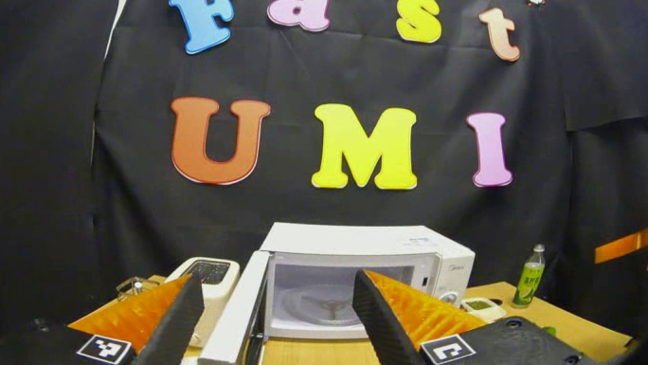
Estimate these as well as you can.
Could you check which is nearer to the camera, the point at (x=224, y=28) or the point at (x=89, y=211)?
The point at (x=89, y=211)
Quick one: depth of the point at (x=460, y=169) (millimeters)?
Around 894 mm
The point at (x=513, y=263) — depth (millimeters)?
Around 915 mm
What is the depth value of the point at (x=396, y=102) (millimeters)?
Around 906 mm
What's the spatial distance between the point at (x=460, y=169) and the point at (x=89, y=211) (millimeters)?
Around 1148 mm
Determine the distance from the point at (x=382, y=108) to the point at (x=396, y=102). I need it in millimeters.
Around 54 mm
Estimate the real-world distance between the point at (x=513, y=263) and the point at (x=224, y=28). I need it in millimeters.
Around 1371 mm
